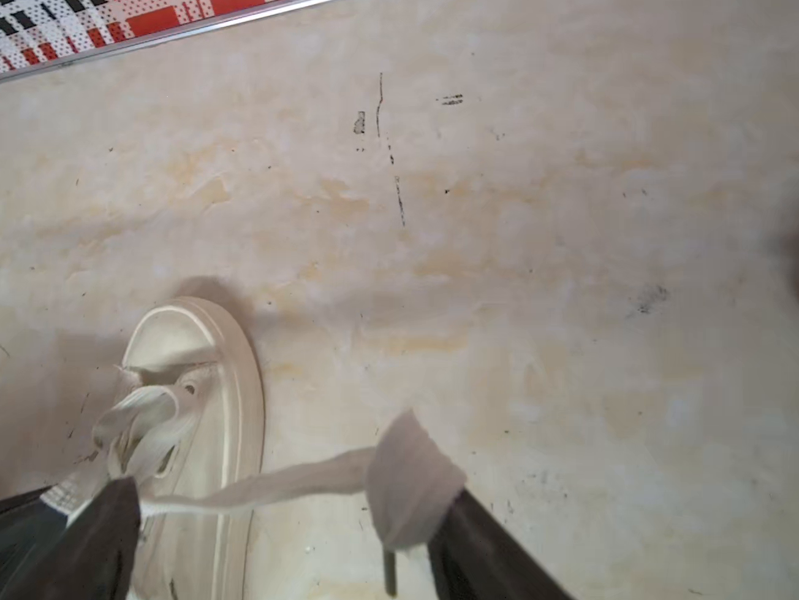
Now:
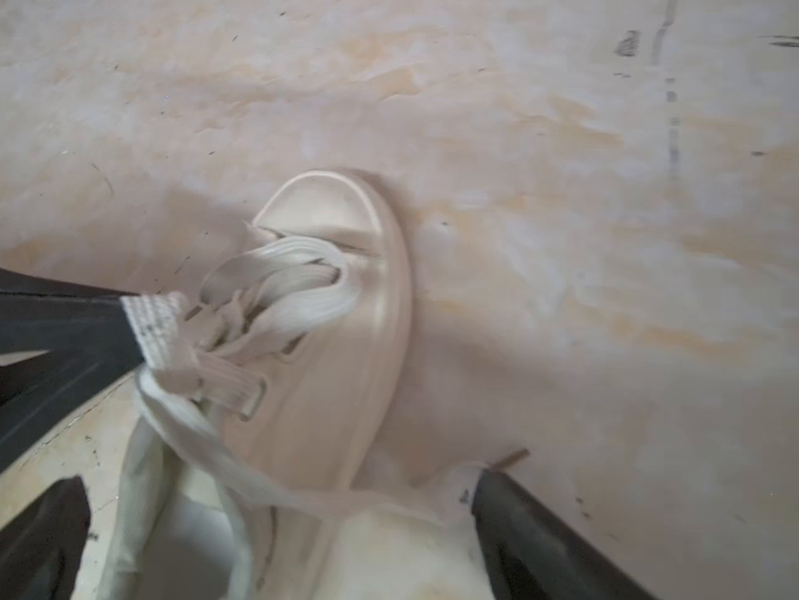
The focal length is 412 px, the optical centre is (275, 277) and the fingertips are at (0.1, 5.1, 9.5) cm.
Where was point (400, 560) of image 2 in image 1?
[292, 569]
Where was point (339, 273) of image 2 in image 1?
[174, 408]
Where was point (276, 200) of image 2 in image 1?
[134, 340]
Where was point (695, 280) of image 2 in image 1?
[427, 296]
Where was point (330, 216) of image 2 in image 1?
[174, 343]
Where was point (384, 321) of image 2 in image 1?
[231, 406]
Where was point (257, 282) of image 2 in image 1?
[128, 425]
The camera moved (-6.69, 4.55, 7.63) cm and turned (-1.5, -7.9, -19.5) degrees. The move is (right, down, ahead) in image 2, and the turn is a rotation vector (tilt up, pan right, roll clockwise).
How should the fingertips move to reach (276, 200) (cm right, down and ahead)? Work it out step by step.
Match in image 1: (134, 340)
Lens distortion: small
With the camera's turn undone = (134, 340) rotated by (1.5, 7.9, 19.5) degrees = (184, 288)
Shift in x = 184 − 276 = -92 px
Pixels from centre = 184 − 275 = -91 px
Depth = (focal length × move right − pixels from centre × move ahead) ÷ shift = (412 × (-6.69) − (-91) × 7.63) ÷ (-92) = (-2756.28 − (-694.33)) ÷ (-92) = -2061.95 ÷ (-92) = 22.4 cm
Right of the camera ≈ 0.0 cm
Down from the camera ≈ -3.9 cm
From the fingertips = (right, down, depth) − fingertips = (0.0, -3.9, 22.4) − (0.1, 5.1, 9.5) = (-0.1, -9.0, 12.9) cm
Is that point where the fingertips would close? no
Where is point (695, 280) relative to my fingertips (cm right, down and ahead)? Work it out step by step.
Match in image 1: (427, 296)
Lens distortion: small
With the camera's turn undone = (427, 296) rotated by (1.5, 7.9, 19.5) degrees = (479, 349)
Shift in x = 479 − 695 = -216 px
Pixels from centre = 479 − 275 = 204 px
Depth = (focal length × move right − pixels from centre × move ahead) ÷ shift = (412 × (-6.69) − 204 × 7.63) ÷ (-216) = (-2756.28 − 1556.52) ÷ (-216) = -4312.8 ÷ (-216) = 20.0 cm
Right of the camera = (x − centre x) × depth ÷ focal length = (695 − 275) × 20.0 ÷ 412 = 20.4 cm
Down from the camera = (y − centre y) × depth ÷ focal length = (280 − 277) × 20.0 ÷ 412 = 0.1 cm
From the fingertips = (right, down, depth) − fingertips = (20.4, 0.1, 20.0) − (0.1, 5.1, 9.5) = (20.3, -5.0, 10.5) cm
Is that point where the fingertips would close? no
